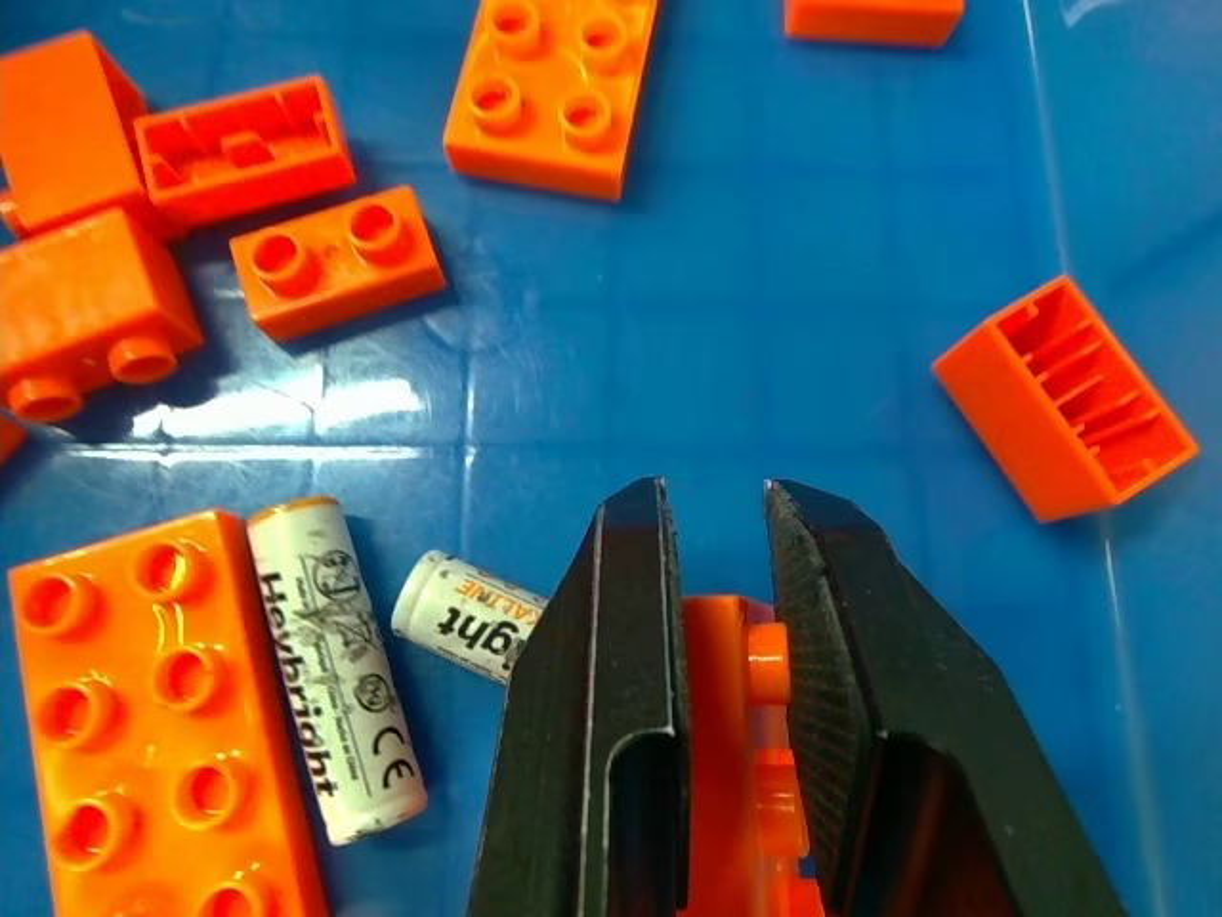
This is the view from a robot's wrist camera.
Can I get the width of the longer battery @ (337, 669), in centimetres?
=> 1.4 cm
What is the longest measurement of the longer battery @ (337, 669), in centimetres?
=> 4.7 cm
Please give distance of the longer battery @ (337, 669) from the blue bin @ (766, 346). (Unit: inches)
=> 3.4 in
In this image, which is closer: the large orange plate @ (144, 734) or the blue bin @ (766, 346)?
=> The large orange plate
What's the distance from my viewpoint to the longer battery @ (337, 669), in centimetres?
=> 10.6 cm
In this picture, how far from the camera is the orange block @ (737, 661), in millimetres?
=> 87 mm
